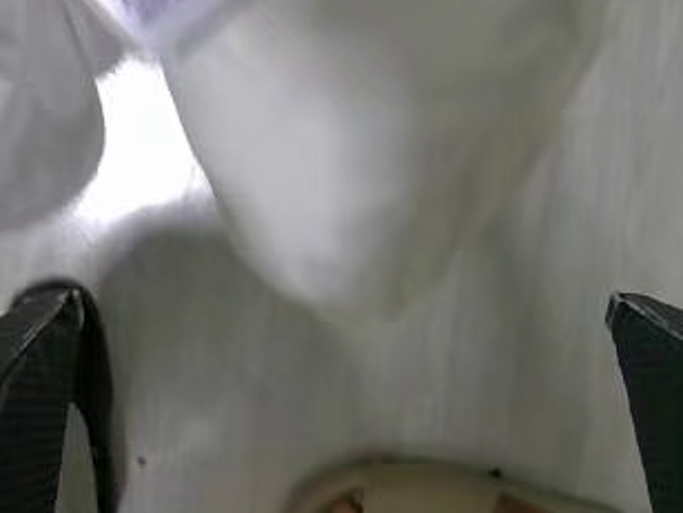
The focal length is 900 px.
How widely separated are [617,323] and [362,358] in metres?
0.50

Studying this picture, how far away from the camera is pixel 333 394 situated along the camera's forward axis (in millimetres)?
615

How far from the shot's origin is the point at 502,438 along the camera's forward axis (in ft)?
2.05

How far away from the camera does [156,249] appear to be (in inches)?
23.50

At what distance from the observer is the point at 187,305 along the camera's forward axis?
0.60 m

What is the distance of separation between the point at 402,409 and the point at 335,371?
0.05m

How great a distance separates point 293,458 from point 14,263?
0.23 metres

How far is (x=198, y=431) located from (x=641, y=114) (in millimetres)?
370

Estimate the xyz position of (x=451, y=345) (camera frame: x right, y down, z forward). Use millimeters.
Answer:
(73, 59, 619)

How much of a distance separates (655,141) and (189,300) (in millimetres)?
334

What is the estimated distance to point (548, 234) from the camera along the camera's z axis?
61.9cm

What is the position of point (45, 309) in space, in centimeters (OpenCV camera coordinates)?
(-3.4, 0.6, 10.2)

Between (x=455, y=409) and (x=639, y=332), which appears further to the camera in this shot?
(x=455, y=409)

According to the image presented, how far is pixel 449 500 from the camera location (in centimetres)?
60.4

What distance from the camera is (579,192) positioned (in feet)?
2.03

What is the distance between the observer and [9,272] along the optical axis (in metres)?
0.59

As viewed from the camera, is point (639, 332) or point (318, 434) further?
point (318, 434)

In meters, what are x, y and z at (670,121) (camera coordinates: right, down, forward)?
(0.223, -0.093, 0.622)

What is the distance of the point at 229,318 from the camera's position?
605mm

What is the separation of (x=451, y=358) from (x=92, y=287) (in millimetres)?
247
